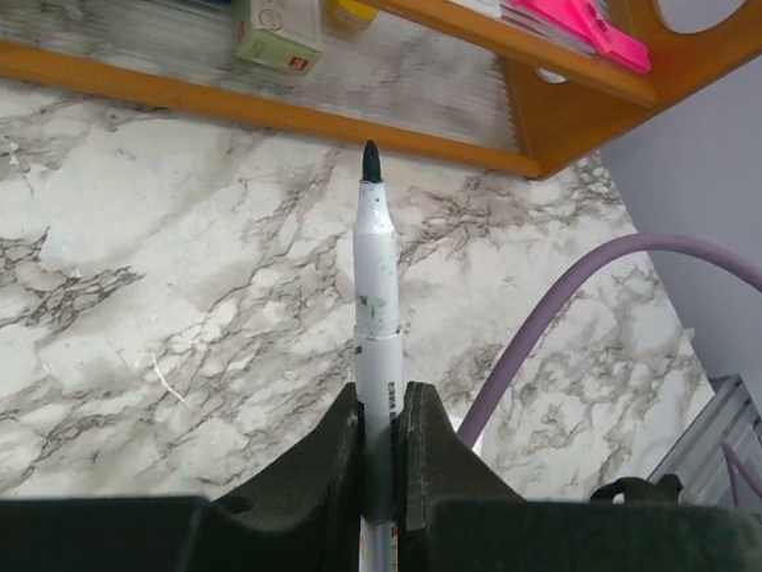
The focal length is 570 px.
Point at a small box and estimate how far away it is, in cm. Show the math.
Pixel: (280, 46)
Edge pixels: (238, 36), (320, 36)
Size in pixels = 320 - 238 = 82 px
True size ~ 5.9 cm
Distance from the camera = focal length * true size / size in pixels = 570 * 5.9 / 82 = 41.0 cm
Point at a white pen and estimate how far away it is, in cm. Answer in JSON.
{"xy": [374, 231], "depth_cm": 10.5}
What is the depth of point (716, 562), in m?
0.032
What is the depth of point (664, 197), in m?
0.717
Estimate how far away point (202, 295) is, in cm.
38.2
